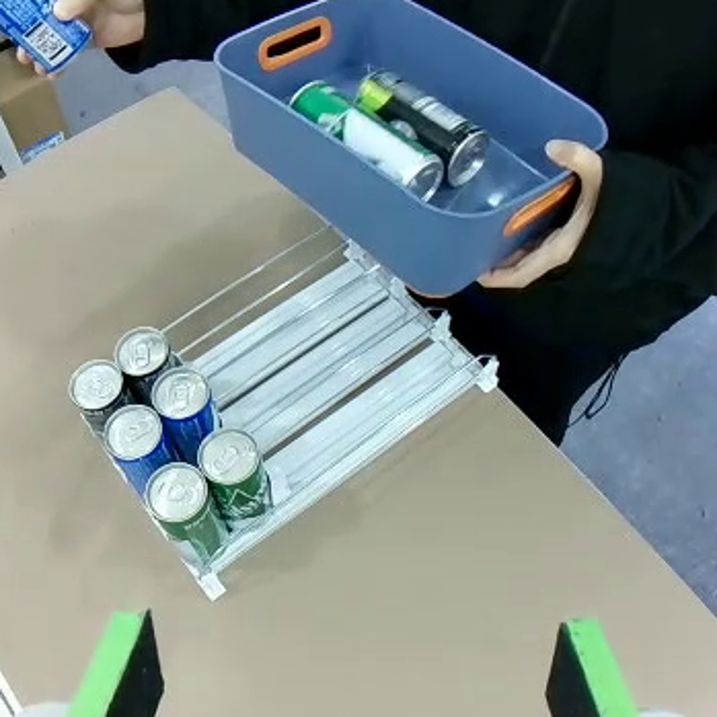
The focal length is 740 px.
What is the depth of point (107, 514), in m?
0.733
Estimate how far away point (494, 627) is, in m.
0.679
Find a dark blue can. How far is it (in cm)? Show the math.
Location: (181, 393)
Edge pixels: (164, 425), (212, 402)
Apparent size = √((212 − 164)² + (425 − 402)²) = 53 px
Actual size ≈ 4.7 cm
Distance = focal length × actual size ÷ apparent size = 740 × 4.7 ÷ 53 = 65.6 cm
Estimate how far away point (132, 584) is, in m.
0.701
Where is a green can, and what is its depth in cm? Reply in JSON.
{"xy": [409, 163], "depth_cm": 52.8}
